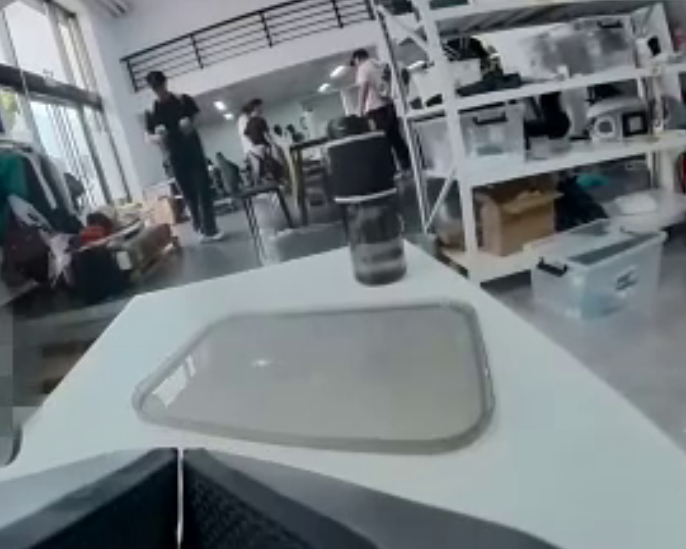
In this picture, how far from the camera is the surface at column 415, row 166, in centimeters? 244.8 cm
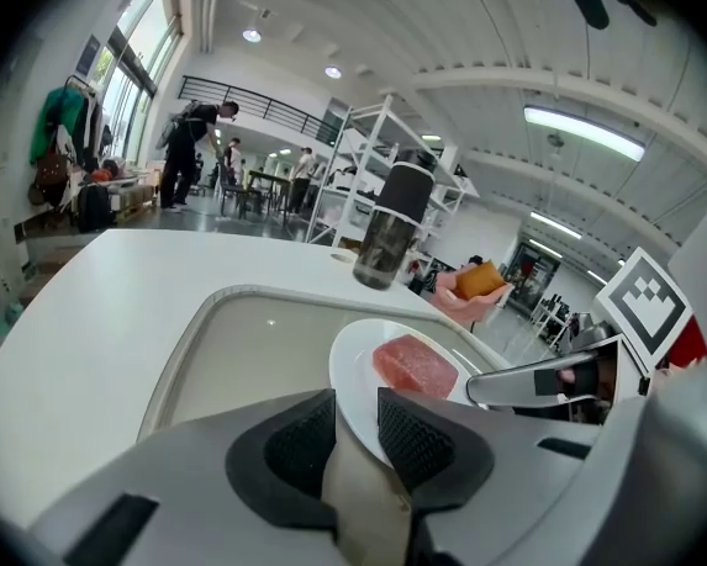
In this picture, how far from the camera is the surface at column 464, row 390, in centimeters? 14.8 cm
